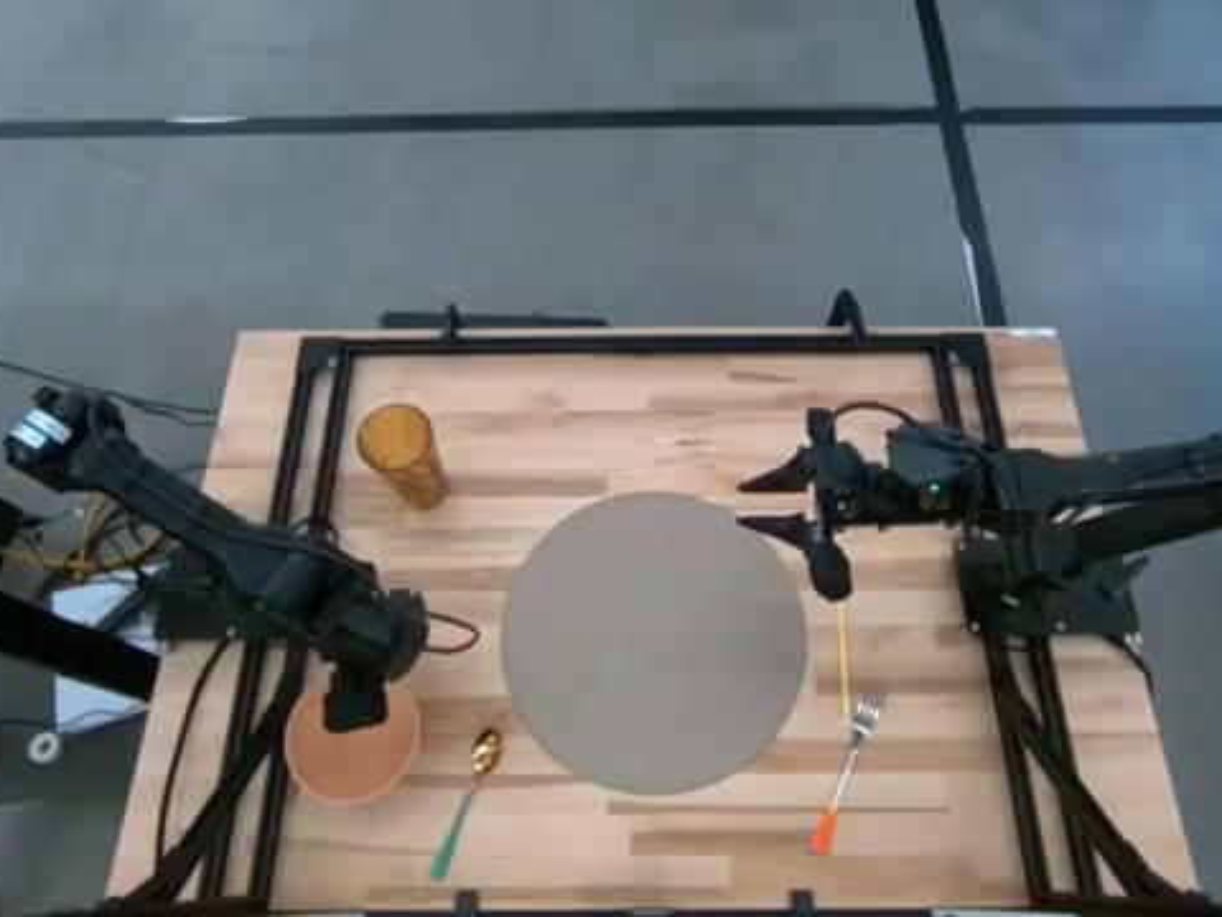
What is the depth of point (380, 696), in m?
0.828
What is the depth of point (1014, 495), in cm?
73.5
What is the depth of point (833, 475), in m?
0.732
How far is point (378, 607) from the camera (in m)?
0.761
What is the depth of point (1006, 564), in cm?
92.0
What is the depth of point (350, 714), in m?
0.810
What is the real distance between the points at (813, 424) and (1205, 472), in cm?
33.6
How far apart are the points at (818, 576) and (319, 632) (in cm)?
45.5
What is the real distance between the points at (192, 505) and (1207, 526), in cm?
93.0
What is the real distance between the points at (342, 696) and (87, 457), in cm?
32.5
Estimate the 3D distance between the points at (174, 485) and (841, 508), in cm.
58.0
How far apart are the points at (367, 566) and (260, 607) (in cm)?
20.6
